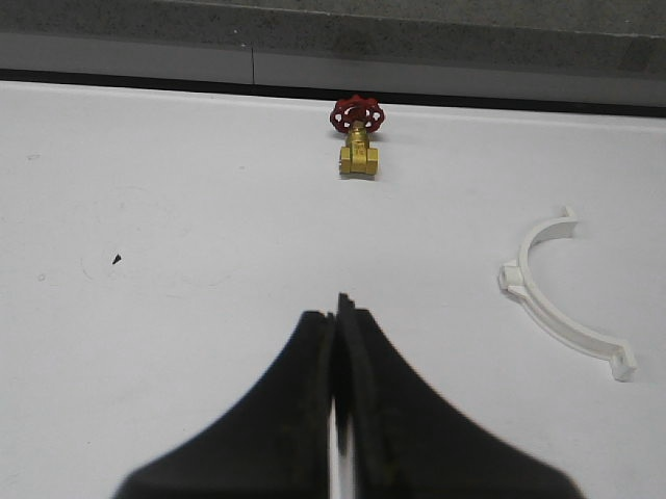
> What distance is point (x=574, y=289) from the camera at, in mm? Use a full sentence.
The camera sees point (x=574, y=289) at a depth of 398 millimeters.
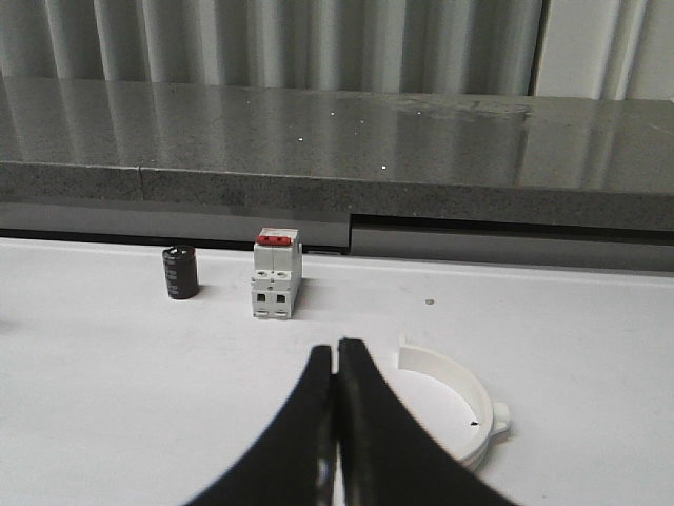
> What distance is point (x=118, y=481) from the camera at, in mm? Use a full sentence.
The camera sees point (x=118, y=481) at a depth of 318 millimeters.
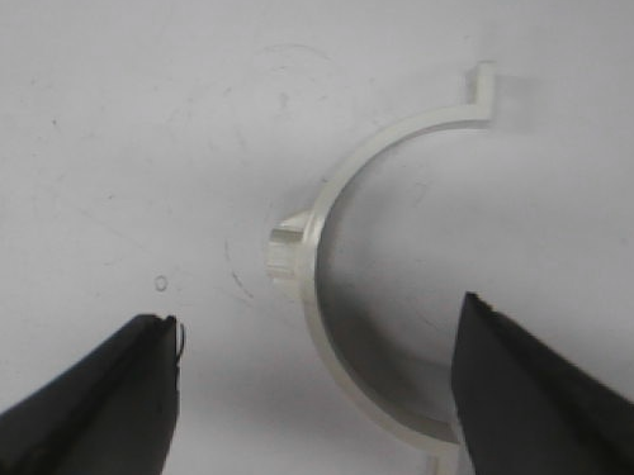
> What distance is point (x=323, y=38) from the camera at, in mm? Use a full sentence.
The camera sees point (x=323, y=38) at a depth of 235 millimeters.
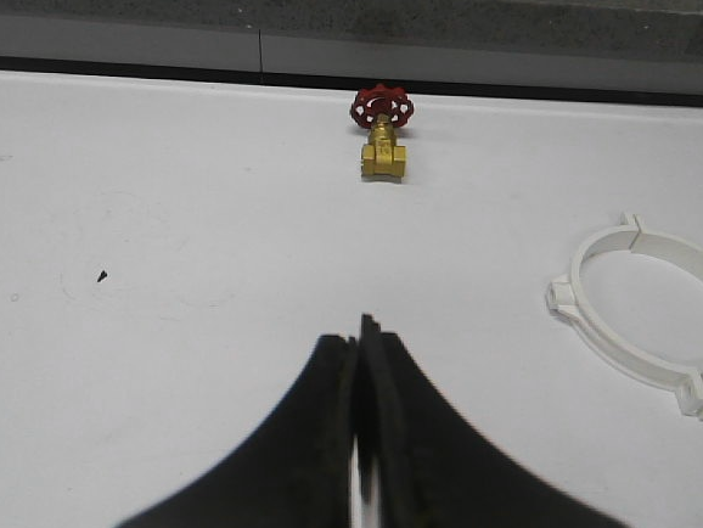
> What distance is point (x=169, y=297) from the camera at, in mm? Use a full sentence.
The camera sees point (x=169, y=297) at a depth of 382 millimeters.
